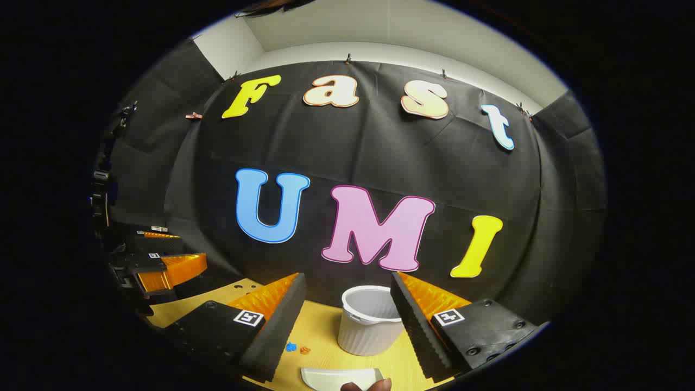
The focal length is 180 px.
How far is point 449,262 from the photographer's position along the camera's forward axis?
55.6cm

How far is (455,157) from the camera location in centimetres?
54.5

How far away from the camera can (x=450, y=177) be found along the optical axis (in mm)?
550

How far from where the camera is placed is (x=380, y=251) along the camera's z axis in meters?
0.594

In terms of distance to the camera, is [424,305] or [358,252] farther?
[358,252]

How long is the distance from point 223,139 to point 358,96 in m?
0.688

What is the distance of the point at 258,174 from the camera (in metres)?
0.626

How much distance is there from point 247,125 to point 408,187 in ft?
2.520

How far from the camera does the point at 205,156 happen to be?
691mm

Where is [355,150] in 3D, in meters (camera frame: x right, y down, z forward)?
(0.025, -0.202, 0.599)

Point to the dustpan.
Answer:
(342, 377)

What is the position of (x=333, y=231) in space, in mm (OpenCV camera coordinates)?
(-55, 130, 617)

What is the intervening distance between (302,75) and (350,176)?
626 millimetres

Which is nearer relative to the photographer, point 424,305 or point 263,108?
point 424,305

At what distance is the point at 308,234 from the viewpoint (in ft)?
2.067

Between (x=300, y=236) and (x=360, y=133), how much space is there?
0.492 meters

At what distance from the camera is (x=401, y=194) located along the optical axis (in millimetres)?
578

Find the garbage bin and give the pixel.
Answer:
(370, 320)
